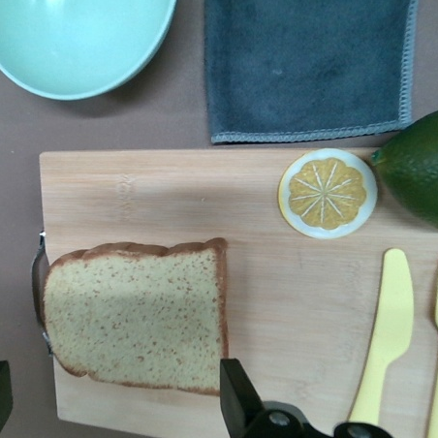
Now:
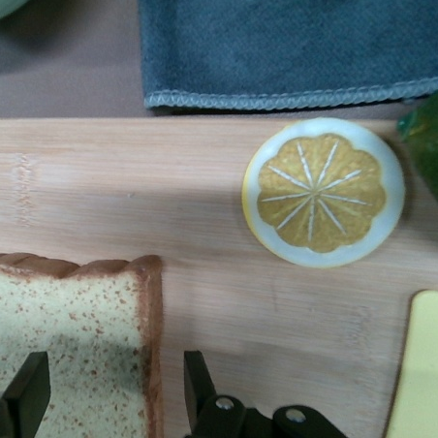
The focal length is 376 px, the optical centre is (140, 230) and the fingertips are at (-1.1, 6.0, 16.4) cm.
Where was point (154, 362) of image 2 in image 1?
[225, 306]
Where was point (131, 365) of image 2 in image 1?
[211, 309]
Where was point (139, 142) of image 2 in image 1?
[209, 165]
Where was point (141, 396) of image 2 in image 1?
[218, 329]
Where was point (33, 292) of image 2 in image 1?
[141, 267]
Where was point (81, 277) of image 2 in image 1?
[177, 254]
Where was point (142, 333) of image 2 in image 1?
[219, 287]
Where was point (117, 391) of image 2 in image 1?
[201, 327]
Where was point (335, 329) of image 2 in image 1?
[339, 277]
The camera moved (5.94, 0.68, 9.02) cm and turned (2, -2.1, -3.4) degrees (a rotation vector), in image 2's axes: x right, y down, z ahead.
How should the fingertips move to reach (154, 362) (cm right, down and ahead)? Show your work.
In image 1: (225, 306)
Lens distortion: small
Corrected for the turn = (225, 306) rotated by (-2, 2.1, 3.4) degrees = (235, 326)
Shift in x = 235 - 154 = 81 px
Pixels from centre = 235 - 140 = 95 px
Depth = (focal length * move right - pixels from centre * move ahead) / shift = (376 * 5.94 - 95 * 9.02) / 81 = (2233.44 - 856.9) / 81 = 1376.54 / 81 = 17.0 cm
Right of the camera = (x - centre x) * depth / focal length = (154 - 140) * 17.0 / 376 = 0.6 cm
Down from the camera = (y - centre y) * depth / focal length = (362 - 230) * 17.0 / 376 = 6.0 cm
Offset = (right, down, depth) - fingertips = (0.6, 6.0, 17.0) - (-1.1, 6.0, 16.4) = (1.7, 0.0, 0.6) cm
Would closing now pinch that exact spot? maybe
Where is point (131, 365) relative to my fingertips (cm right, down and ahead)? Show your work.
In image 1: (211, 309)
Lens distortion: small
Corrected for the turn = (211, 309) rotated by (-2, 2.1, 3.4) degrees = (221, 328)
Shift in x = 221 - 131 = 90 px
Pixels from centre = 221 - 140 = 81 px
Depth = (focal length * move right - pixels from centre * move ahead) / shift = (376 * 5.94 - 81 * 9.02) / 90 = (2233.44 - 730.62) / 90 = 1502.82 / 90 = 16.7 cm
Right of the camera = (x - centre x) * depth / focal length = (131 - 140) * 16.7 / 376 = -0.4 cm
Down from the camera = (y - centre y) * depth / focal length = (365 - 230) * 16.7 / 376 = 6.0 cm
Offset = (right, down, depth) - fingertips = (-0.4, 6.0, 16.7) - (-1.1, 6.0, 16.4) = (0.7, 0.0, 0.3) cm
Would closing now pinch that exact spot? yes
